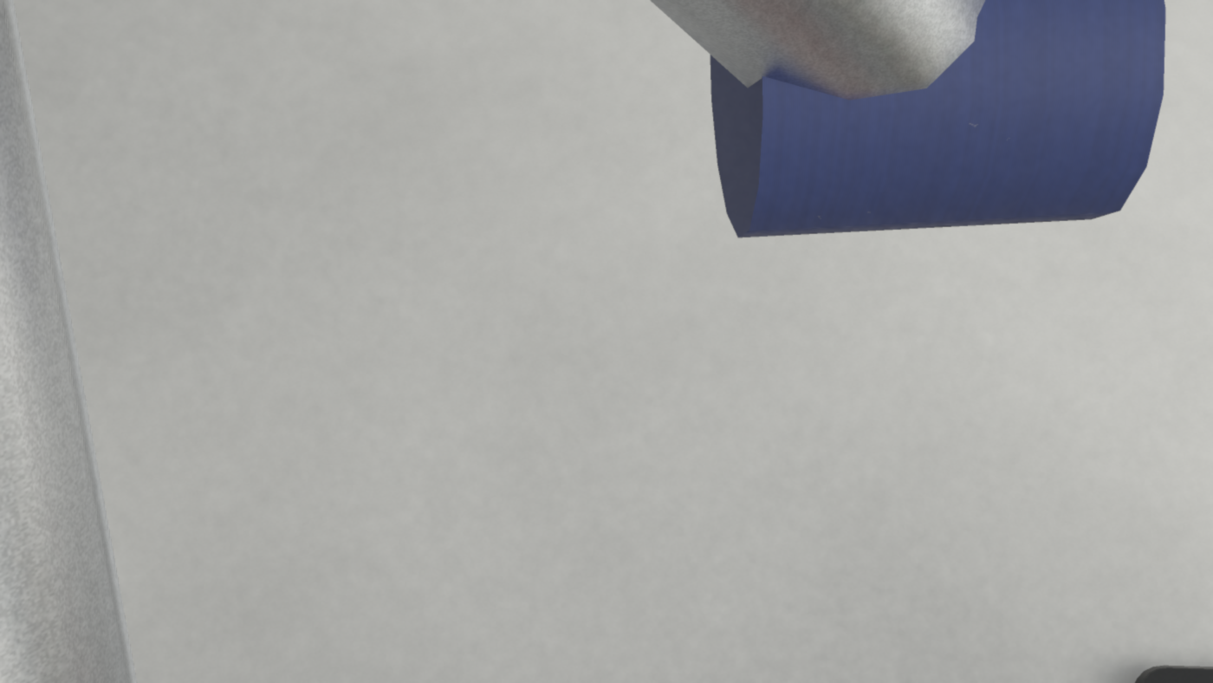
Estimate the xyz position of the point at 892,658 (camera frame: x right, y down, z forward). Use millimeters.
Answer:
(81, 90, 437)

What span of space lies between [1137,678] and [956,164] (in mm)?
232

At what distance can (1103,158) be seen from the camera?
0.827ft

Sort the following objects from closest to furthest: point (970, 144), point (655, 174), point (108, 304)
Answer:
point (970, 144)
point (108, 304)
point (655, 174)

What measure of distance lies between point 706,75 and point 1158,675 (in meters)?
0.289

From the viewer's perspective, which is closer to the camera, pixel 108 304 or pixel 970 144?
pixel 970 144

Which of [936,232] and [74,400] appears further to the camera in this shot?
[936,232]

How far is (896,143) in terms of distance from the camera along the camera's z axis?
9.73 inches

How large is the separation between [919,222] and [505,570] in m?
0.225

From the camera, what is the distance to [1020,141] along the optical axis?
9.80 inches

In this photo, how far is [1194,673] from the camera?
1.396 ft

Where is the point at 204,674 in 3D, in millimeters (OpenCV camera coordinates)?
(-112, 93, 431)

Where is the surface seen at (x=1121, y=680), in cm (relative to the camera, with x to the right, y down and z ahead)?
(14.5, 9.5, 43.3)

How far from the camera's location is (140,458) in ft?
1.574

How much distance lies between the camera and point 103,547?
0.173 m

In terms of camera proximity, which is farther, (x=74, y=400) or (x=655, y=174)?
(x=655, y=174)

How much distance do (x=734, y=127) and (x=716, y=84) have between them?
0.022 metres

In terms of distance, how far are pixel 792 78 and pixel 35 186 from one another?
0.406 ft

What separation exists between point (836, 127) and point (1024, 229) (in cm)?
32.7

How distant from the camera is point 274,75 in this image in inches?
23.70

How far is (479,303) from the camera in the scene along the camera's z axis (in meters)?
0.524

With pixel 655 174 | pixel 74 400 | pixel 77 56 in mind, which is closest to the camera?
pixel 74 400

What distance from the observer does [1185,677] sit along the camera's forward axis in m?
0.425
